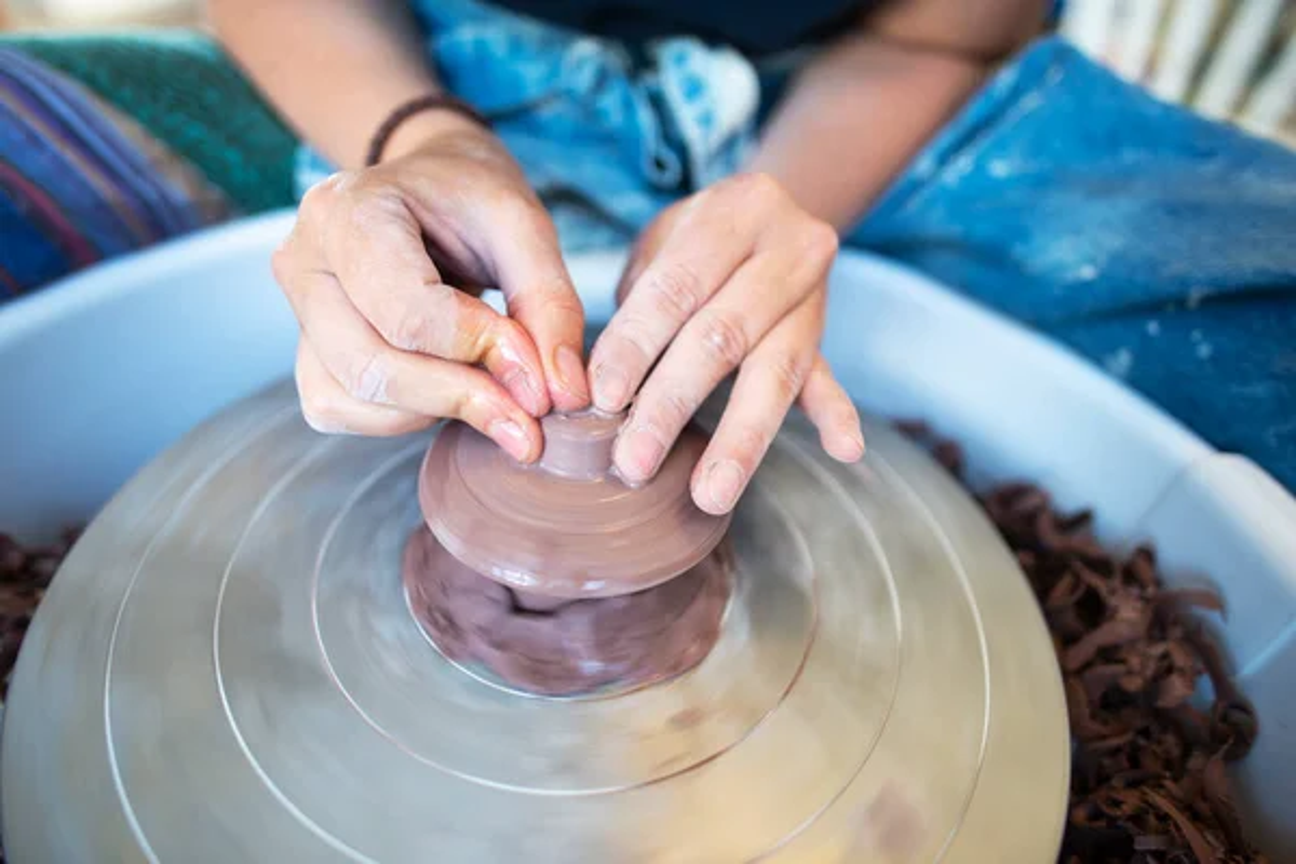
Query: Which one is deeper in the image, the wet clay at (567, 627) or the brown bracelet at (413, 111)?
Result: The brown bracelet.
